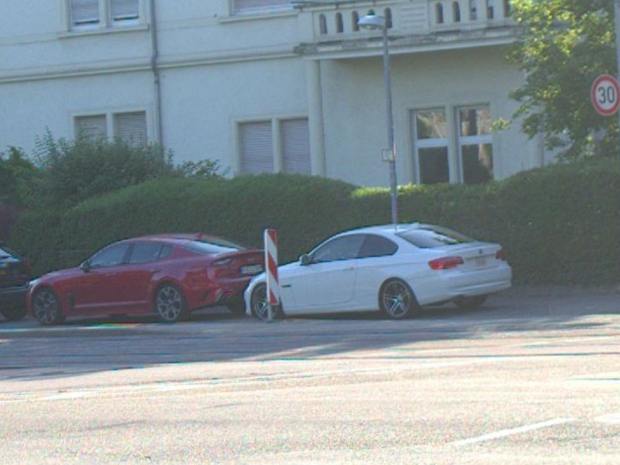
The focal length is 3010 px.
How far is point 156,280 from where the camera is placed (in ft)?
162

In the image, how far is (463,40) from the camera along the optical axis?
66.8 metres

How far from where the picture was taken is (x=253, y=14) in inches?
2787

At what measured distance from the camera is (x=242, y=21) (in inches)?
2796

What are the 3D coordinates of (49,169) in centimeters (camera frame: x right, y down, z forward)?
(-522, -126, 6036)

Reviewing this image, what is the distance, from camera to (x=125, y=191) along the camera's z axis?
182ft

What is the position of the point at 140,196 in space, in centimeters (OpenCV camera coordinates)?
(-307, -64, 5432)

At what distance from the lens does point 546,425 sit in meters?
17.8

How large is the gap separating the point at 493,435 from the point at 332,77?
51.0m

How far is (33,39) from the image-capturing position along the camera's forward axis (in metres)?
73.6

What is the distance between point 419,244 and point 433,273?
1.65ft

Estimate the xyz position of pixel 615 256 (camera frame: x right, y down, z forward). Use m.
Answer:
(4.65, 0.36, 46.51)

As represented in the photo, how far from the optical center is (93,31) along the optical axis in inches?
2862

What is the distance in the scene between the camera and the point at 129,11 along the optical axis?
72.4 meters

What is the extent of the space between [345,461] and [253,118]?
2167 inches
